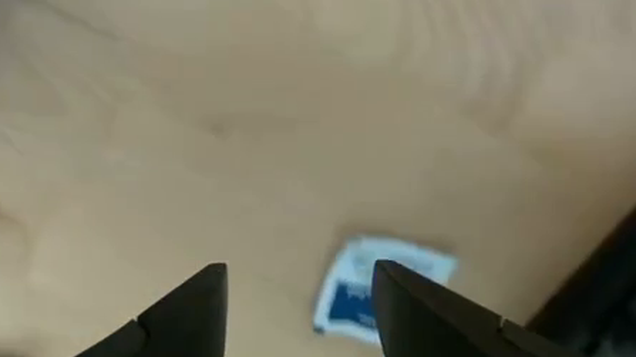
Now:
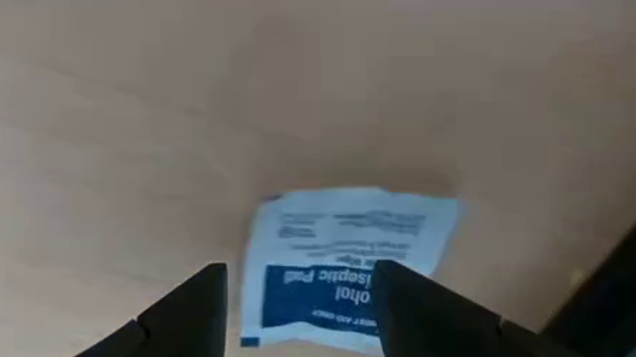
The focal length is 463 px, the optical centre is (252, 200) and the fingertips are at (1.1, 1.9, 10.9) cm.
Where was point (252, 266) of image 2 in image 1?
[329, 284]
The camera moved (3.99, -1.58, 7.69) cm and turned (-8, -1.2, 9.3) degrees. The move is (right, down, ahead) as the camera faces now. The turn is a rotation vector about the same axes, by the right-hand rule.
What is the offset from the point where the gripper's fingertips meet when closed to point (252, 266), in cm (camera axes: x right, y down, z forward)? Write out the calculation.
Same point in image 1: (329, 284)
Lens distortion: small
Corrected for the turn = (329, 284) rotated by (8, 1.2, -9.3) degrees = (345, 205)
Disparity in x = 345 - 252 = 93 px
Pixels from centre = 345 - 252 = 93 px
Depth = (focal length * move right - pixels from centre * move ahead) / disparity = (463 * 3.99 - 93 * 7.69) / 93 = (1847.37 - 715.17) / 93 = 1132.2 / 93 = 12.2 cm
Right of the camera = (x - centre x) * depth / focal length = (252 - 252) * 12.2 / 463 = 0.0 cm
Down from the camera = (y - centre y) * depth / focal length = (266 - 200) * 12.2 / 463 = 1.7 cm
Offset = (right, down, depth) - fingertips = (0.0, 1.7, 12.2) - (1.1, 1.9, 10.9) = (-1.1, -0.2, 1.3) cm
Would closing now pinch that exact spot? maybe
